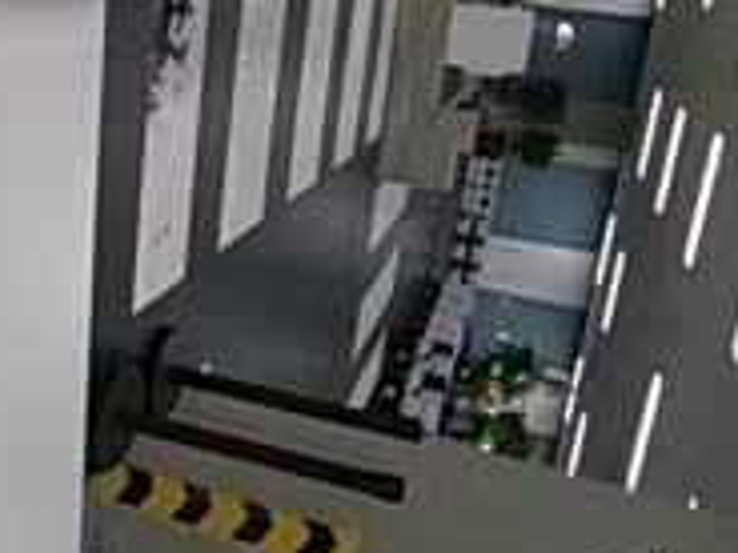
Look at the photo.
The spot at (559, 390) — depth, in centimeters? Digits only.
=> 1440.0
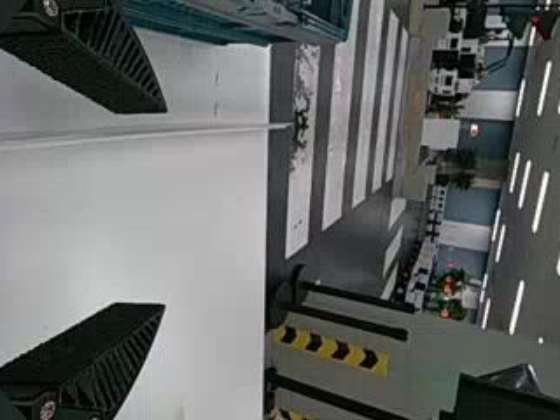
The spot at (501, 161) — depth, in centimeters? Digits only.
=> 1261.6
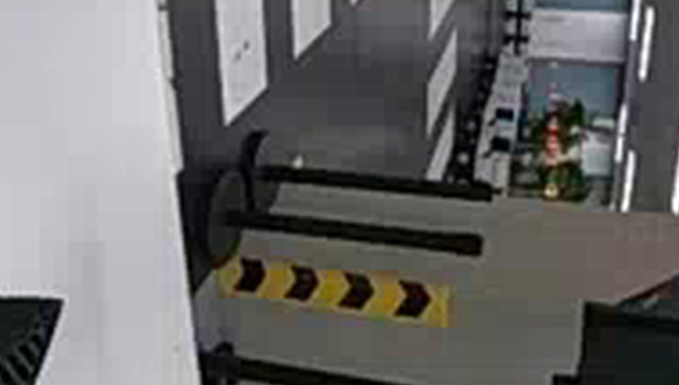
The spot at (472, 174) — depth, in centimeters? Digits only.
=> 923.3
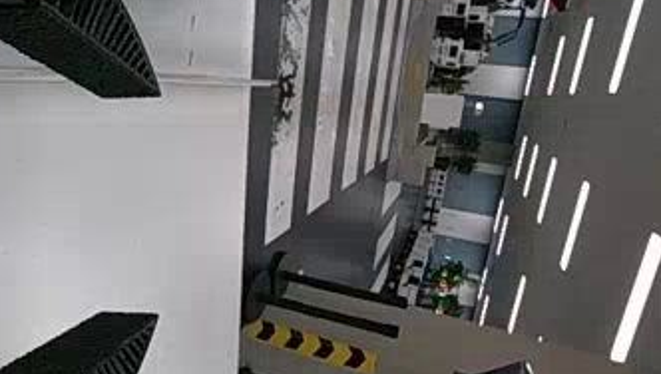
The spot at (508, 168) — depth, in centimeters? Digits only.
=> 1377.1
